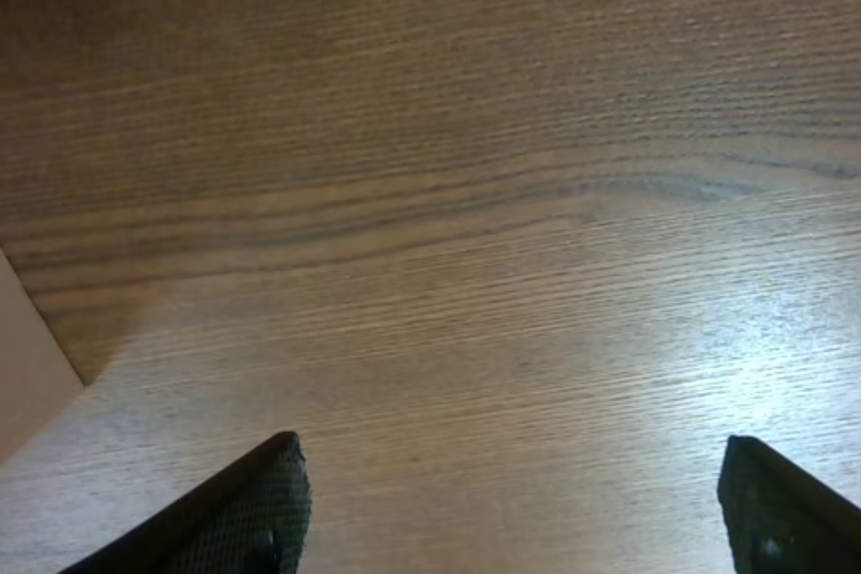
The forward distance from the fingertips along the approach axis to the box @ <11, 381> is 8.9 centimeters.
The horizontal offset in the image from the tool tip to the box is 17.4 centimeters to the left.
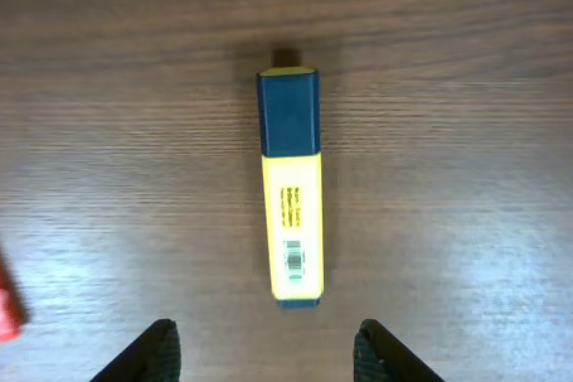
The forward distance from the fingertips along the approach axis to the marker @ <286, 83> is 8.7 centimeters.
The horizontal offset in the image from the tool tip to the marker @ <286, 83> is 0.6 centimeters to the right.
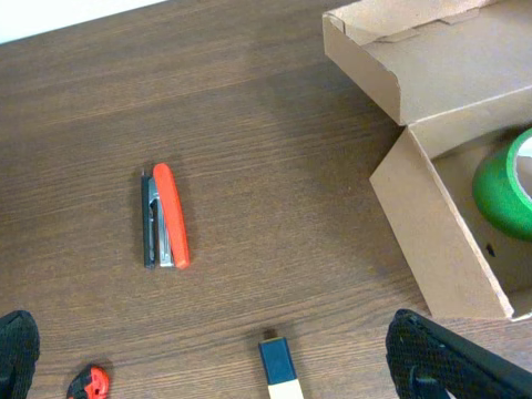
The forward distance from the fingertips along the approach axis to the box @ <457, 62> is 24.4 centimeters.
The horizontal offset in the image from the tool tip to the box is 19.9 centimeters to the right.
